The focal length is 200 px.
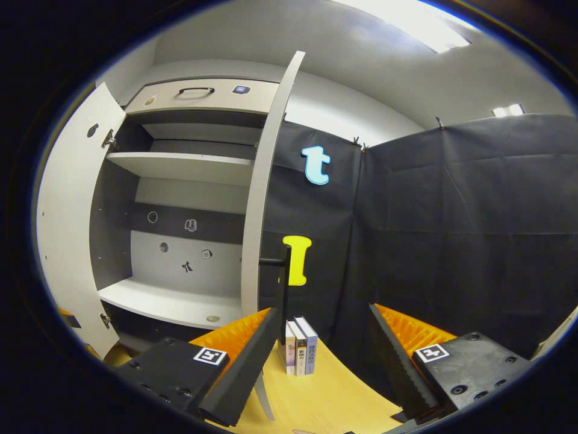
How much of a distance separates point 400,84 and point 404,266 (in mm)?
2137

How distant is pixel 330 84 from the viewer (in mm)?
1571

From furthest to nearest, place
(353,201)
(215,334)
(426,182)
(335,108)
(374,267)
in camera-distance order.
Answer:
(335,108) > (353,201) > (374,267) > (426,182) > (215,334)

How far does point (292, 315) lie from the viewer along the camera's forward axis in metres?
1.008

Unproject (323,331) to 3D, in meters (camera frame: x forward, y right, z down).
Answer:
(1.042, 0.195, 0.849)

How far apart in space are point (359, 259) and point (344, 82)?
2.126 meters

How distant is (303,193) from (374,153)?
0.573 meters

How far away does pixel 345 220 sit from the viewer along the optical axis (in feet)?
3.726

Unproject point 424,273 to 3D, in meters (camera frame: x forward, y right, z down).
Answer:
(0.656, 0.586, 0.287)

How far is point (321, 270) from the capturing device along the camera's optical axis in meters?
1.076

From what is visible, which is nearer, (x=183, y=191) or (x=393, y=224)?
(x=183, y=191)

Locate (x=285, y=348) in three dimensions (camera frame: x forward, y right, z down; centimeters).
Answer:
(48.3, -3.2, 47.5)

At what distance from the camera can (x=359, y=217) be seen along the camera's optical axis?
3.633ft

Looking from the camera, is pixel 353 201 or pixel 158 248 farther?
pixel 353 201

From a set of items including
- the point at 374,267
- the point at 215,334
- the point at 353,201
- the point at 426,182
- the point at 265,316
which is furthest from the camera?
the point at 353,201

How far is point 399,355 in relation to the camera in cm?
5.8

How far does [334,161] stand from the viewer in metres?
1.143

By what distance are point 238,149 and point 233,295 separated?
59.7 cm

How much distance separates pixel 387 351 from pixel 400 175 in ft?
3.379

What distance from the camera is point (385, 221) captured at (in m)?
0.925

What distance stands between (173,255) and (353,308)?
1004 millimetres

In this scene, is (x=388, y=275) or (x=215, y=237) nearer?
(x=215, y=237)

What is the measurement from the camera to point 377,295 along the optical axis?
867 millimetres
